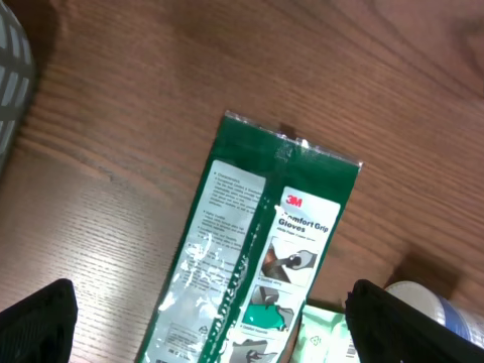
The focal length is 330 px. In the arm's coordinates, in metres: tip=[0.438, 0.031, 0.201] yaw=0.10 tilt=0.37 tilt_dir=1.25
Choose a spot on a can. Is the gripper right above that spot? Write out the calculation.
Can: pixel (465, 323)
Going straight down, the gripper lands at: (174, 191)
Gap right in the image ~ 0.251 m
Gap up in the image ~ -0.112 m
Image right, in the arm's axes = (cos(yaw), sin(yaw)) = (cos(0.10), sin(0.10)) = (0.995, 0.100)
Image up, in the arm's axes = (-sin(yaw), cos(yaw)) = (-0.100, 0.995)
Move = gap right * image right + gap up * image up = 0.251 * (0.995, 0.100) + (-0.112) * (-0.100, 0.995) = (0.261, -0.086) m
Target = tip + move = (0.438, 0.031) + (0.261, -0.086) = (0.699, -0.055) m
Distance to move = sqrt(0.261**2 + (-0.086)**2) = 0.275 m
Lined up (within 0.02 m)? 0.275 >= 0.02, so no
